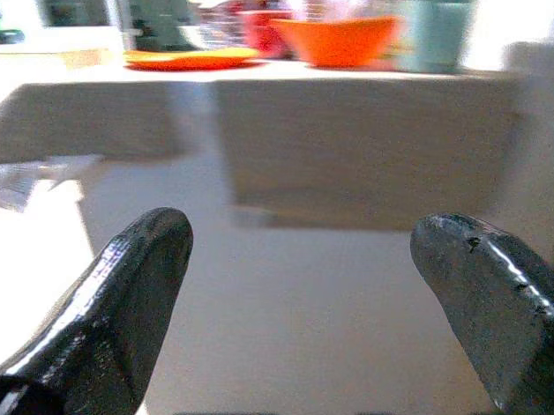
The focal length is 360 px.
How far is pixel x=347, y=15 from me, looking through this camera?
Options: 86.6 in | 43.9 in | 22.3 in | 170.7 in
22.3 in
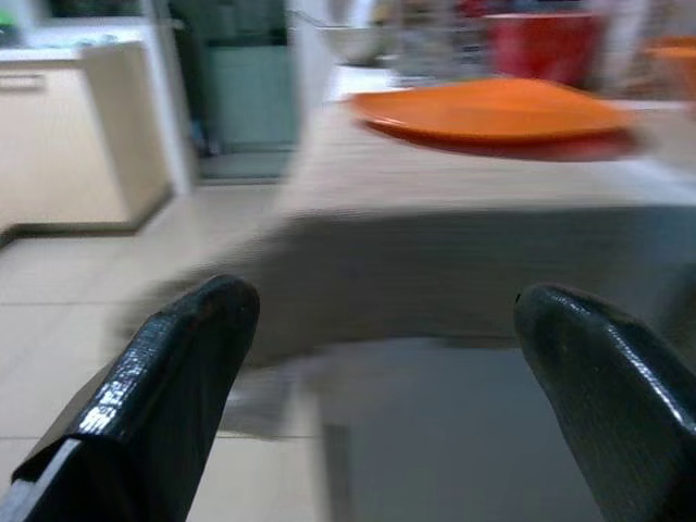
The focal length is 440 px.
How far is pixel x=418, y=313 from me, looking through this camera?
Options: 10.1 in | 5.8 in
10.1 in
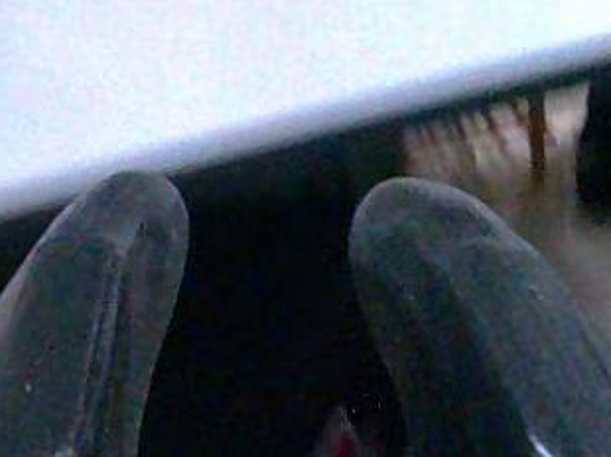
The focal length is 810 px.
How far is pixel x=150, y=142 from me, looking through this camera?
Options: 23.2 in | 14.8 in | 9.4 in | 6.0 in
9.4 in
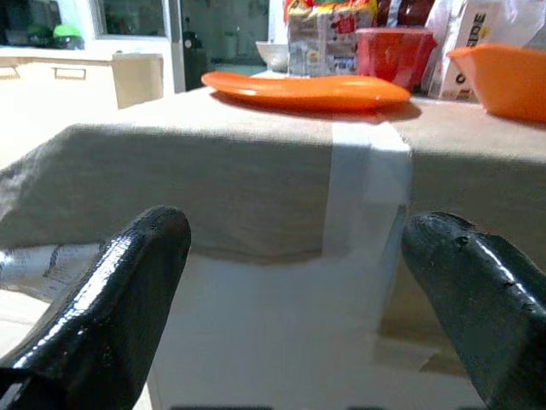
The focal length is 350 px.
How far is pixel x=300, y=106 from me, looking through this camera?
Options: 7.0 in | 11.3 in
11.3 in
